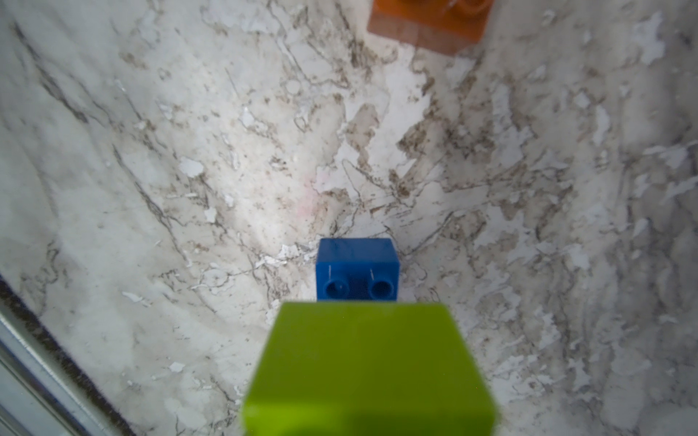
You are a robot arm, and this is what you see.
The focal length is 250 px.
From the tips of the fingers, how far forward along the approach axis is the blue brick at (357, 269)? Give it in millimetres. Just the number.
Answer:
12
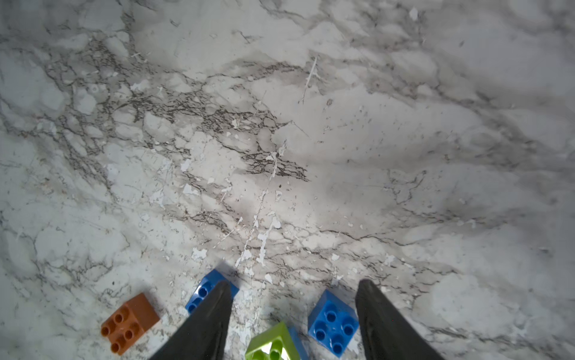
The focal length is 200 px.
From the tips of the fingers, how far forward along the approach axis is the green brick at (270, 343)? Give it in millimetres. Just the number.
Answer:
22
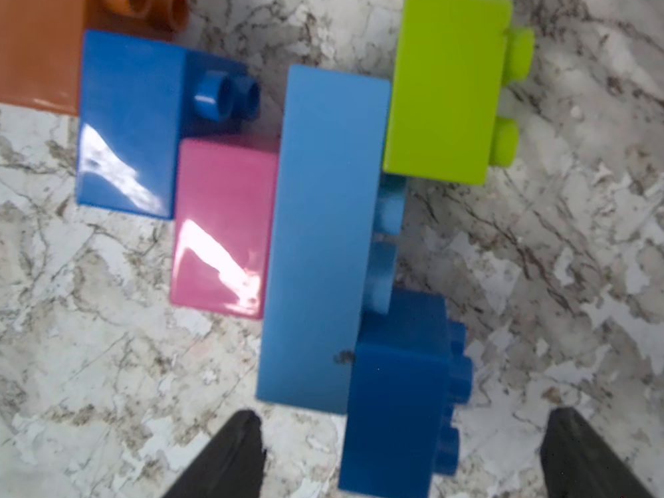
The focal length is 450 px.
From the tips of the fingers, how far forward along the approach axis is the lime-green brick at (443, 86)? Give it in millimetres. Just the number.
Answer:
19
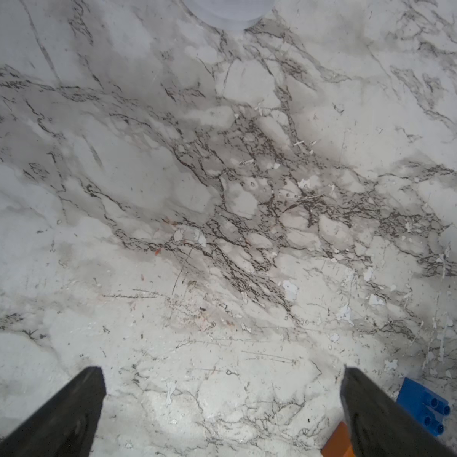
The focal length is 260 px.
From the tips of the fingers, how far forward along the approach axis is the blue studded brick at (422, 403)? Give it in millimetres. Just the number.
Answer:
73
